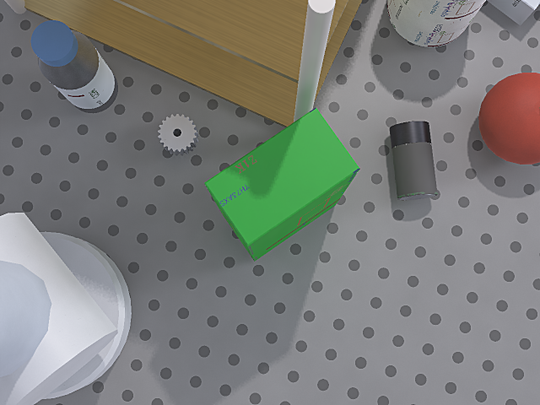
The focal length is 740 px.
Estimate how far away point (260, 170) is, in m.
0.449
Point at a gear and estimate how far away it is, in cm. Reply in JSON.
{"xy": [175, 128], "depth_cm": 61.9}
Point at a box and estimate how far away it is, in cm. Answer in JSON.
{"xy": [283, 184], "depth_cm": 44.7}
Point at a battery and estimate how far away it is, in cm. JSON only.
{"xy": [413, 160], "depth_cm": 60.0}
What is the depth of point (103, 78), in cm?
59.0
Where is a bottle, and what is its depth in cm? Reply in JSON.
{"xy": [74, 67], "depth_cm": 54.3}
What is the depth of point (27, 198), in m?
0.630
